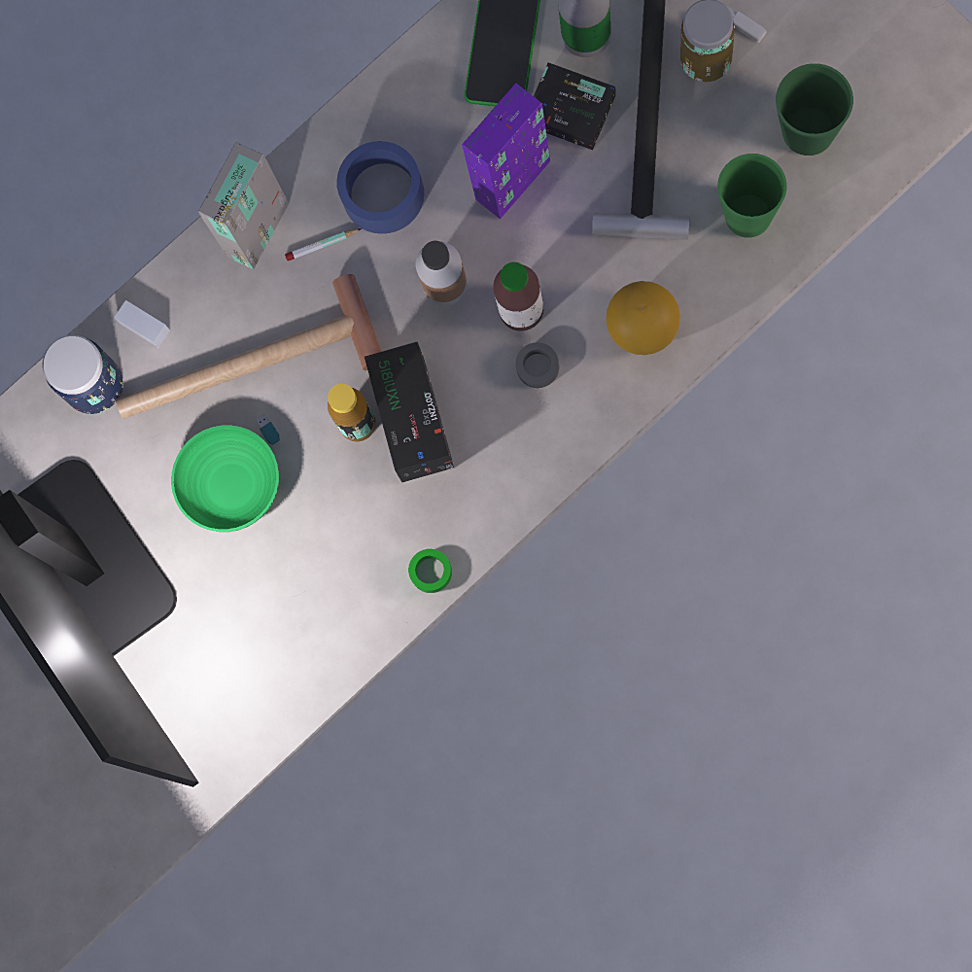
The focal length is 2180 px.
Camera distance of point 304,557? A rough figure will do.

2.5 m

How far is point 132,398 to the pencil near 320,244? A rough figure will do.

0.3 m

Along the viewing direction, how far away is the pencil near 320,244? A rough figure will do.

2.5 m

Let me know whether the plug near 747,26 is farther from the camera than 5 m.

No

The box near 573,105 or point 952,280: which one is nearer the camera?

The box near 573,105

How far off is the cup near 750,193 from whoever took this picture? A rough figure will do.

2.5 m

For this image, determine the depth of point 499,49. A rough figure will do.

2.6 m

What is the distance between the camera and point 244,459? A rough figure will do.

2.5 m

